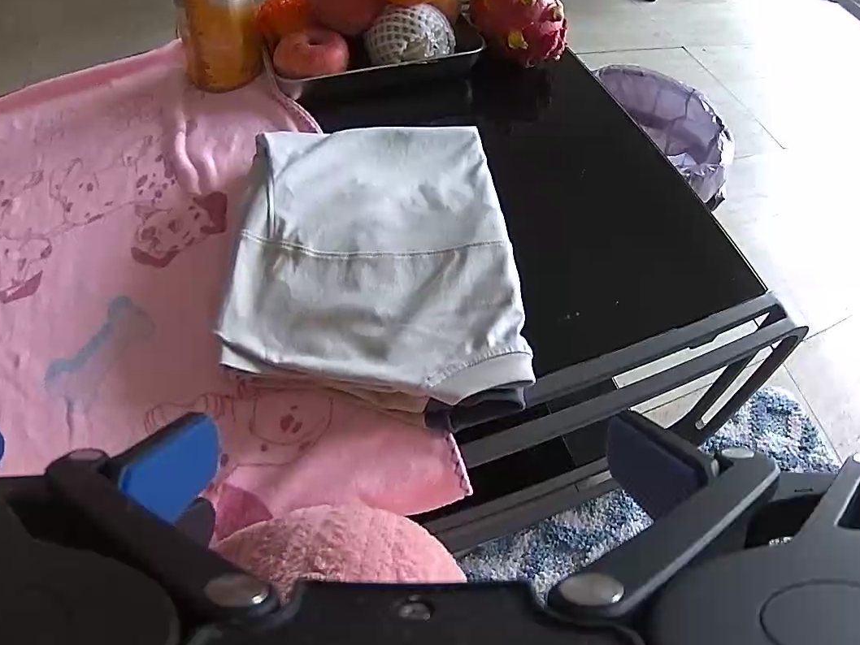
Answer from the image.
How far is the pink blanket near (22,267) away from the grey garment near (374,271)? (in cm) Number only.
33.2
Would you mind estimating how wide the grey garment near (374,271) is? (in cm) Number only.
21.3
